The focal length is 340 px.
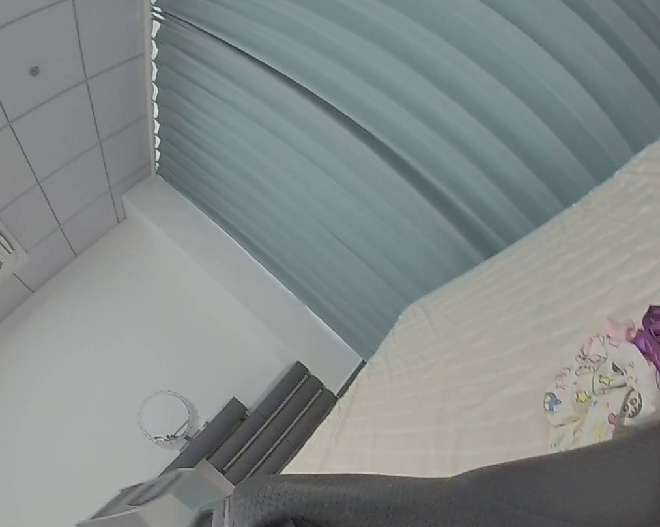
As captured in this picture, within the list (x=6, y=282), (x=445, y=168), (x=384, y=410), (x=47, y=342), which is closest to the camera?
(x=384, y=410)

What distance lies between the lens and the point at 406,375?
50.09 inches

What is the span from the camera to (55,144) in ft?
6.257

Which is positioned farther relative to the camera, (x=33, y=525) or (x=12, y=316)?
(x=12, y=316)

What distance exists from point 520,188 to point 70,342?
11.759 feet

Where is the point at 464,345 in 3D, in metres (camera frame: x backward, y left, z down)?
(-1.089, -0.446, 0.250)

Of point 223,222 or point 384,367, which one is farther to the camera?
point 223,222

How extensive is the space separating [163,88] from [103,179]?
0.994m

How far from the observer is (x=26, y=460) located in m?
1.831

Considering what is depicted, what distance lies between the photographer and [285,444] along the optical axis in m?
2.637

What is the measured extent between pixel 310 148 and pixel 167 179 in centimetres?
187.6

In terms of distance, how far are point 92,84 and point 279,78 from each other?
134.0cm

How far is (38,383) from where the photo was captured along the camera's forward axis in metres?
2.184

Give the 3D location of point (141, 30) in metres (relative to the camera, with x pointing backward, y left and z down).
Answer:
(-1.984, 1.202, -1.763)

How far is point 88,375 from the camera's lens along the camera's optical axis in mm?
2426

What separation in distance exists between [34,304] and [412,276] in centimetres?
342.1

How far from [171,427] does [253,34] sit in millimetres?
3070

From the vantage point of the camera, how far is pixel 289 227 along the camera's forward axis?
2.734 m

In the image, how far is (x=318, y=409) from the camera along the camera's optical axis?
113.55 inches

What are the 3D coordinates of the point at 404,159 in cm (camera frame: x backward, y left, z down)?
(-185.6, -40.6, -55.2)

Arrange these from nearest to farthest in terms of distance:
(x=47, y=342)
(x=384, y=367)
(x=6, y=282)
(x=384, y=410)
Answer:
1. (x=384, y=410)
2. (x=384, y=367)
3. (x=6, y=282)
4. (x=47, y=342)

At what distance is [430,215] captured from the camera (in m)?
1.974
